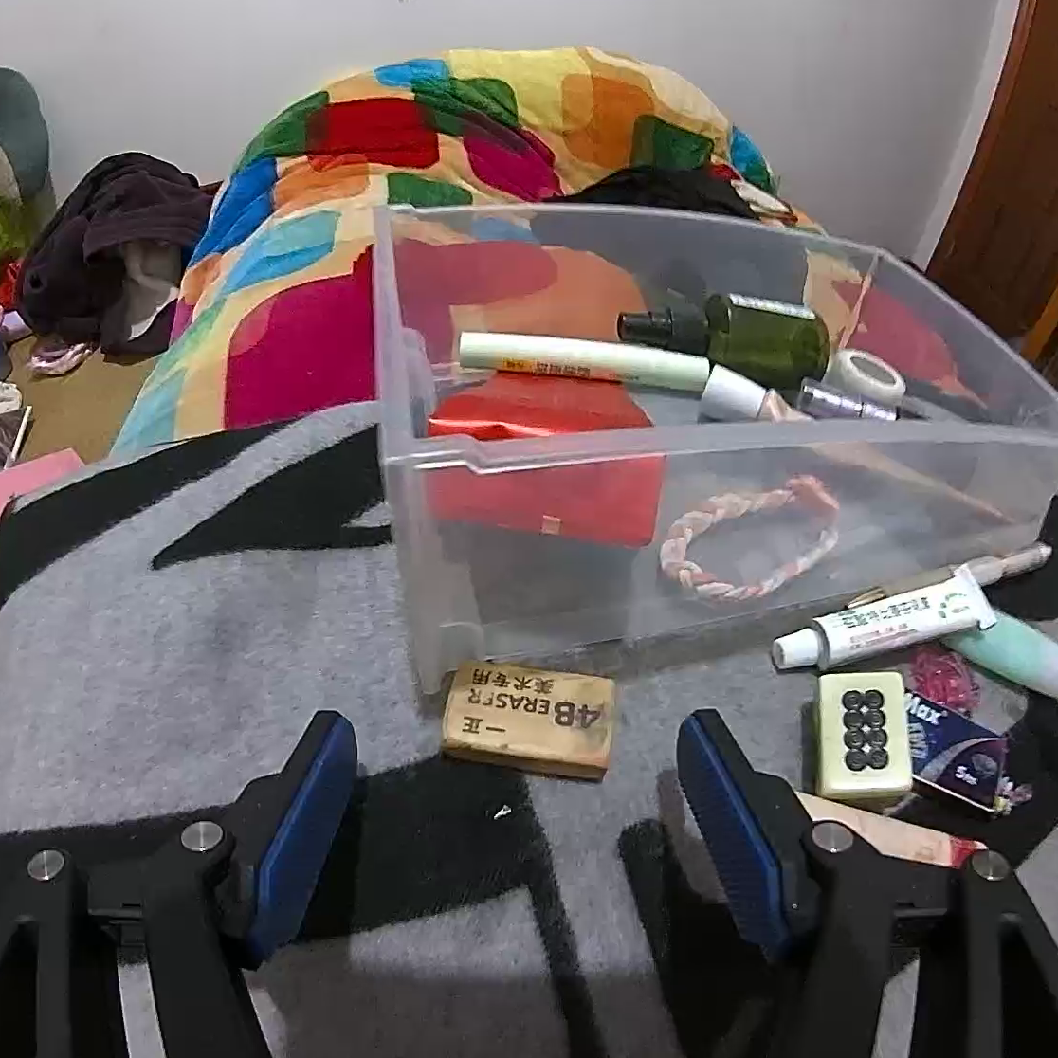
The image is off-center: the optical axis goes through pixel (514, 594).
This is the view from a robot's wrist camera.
**Question:** Report the vector from the camera to the dark green bottle as three numbers in centimeters, with axes x right, y down, z forward.
**Answer:** (11.0, -9.9, 22.2)

